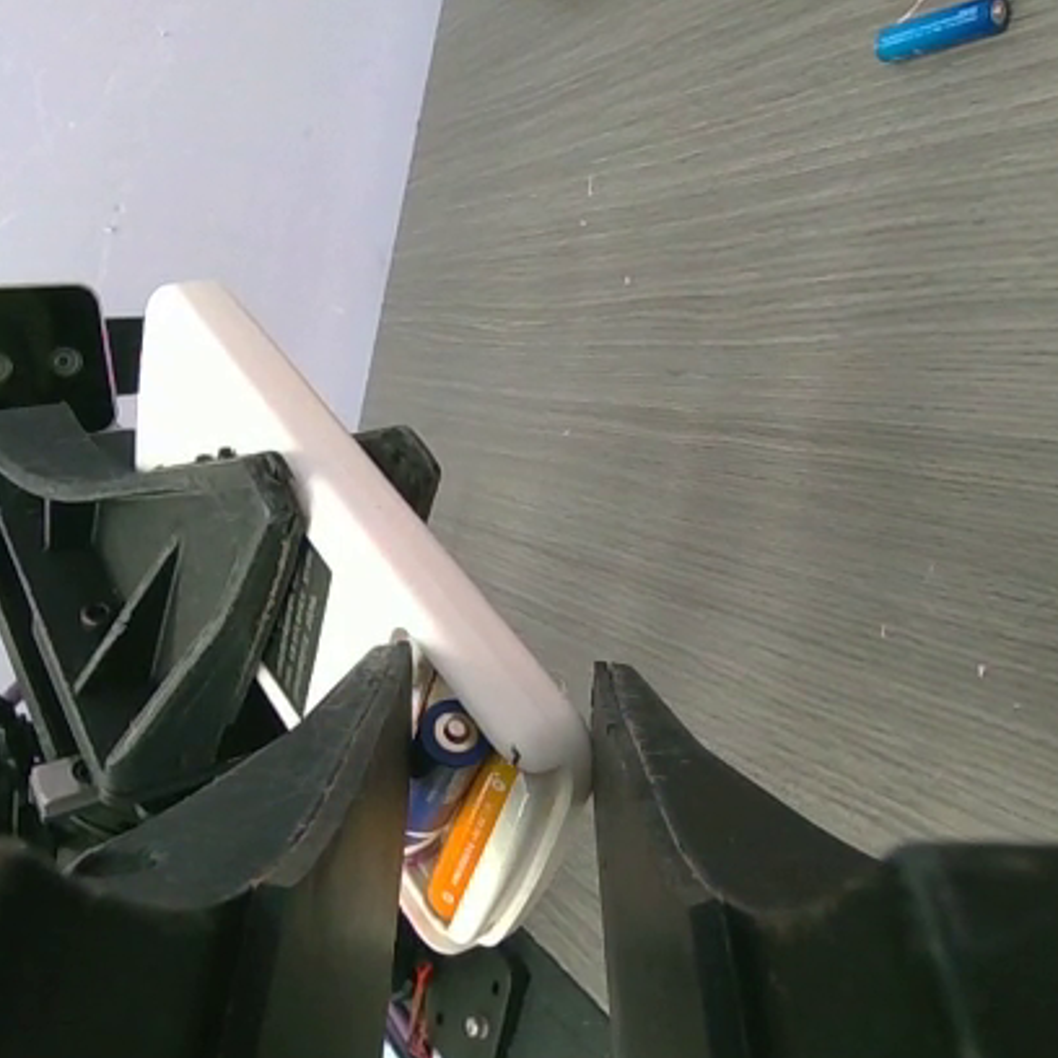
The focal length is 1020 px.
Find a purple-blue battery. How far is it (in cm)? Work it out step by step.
Position in the image: (986, 14)
Edge pixels: (878, 50), (1009, 9)
Size in the image = √((1009 − 878)² + (50 − 9)²) = 137 px
Real size ≈ 4.0 cm
Depth = focal length × real size ÷ size in the image = 1020 × 4.0 ÷ 137 = 29.8 cm
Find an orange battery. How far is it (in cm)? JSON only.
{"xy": [478, 815], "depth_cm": 14.4}
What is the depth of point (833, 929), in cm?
4.3
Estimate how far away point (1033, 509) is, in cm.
26.5
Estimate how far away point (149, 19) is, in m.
0.643
